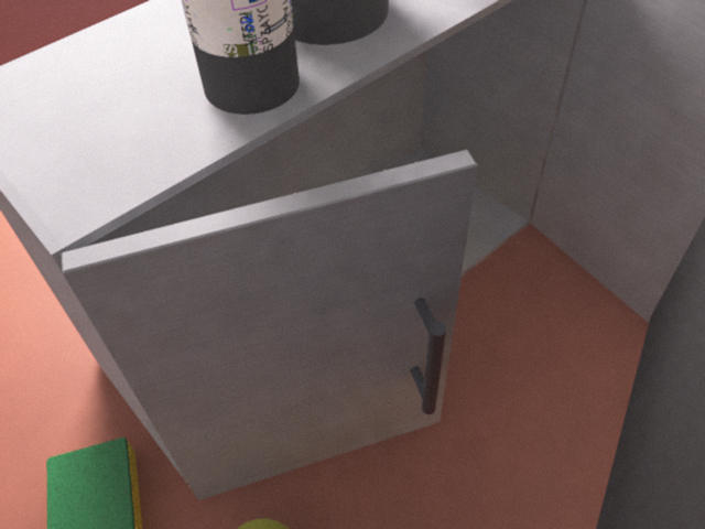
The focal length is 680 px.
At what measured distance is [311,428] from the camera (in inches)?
21.59

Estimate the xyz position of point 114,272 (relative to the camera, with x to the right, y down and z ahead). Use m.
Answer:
(-0.122, 0.004, 0.347)

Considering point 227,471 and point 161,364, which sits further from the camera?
point 227,471

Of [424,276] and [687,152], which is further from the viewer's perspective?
[687,152]

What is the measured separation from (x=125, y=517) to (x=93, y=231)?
0.301m

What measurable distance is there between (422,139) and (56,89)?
491 millimetres

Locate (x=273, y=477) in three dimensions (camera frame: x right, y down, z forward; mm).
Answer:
(-69, 187, 597)

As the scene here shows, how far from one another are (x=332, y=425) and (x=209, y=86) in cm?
29.2

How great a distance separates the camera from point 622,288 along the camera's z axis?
0.688 meters

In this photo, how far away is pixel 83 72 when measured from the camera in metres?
0.439

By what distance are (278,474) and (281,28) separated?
1.258 feet

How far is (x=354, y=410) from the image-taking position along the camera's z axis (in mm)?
549

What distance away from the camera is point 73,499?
56.1 cm

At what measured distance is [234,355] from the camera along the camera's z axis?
437mm

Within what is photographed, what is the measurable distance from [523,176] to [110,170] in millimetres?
474

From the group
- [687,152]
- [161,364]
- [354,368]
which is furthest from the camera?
[687,152]

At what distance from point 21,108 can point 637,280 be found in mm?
552

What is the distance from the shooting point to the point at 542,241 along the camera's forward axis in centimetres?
75.4

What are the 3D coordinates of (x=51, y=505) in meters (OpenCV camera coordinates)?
(-0.247, 0.197, 0.558)

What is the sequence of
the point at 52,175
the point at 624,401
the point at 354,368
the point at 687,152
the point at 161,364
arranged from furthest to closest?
the point at 624,401, the point at 687,152, the point at 354,368, the point at 161,364, the point at 52,175

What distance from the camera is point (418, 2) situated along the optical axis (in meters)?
0.477

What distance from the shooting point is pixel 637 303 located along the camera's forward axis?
68.0cm

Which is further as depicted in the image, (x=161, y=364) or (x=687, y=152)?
(x=687, y=152)
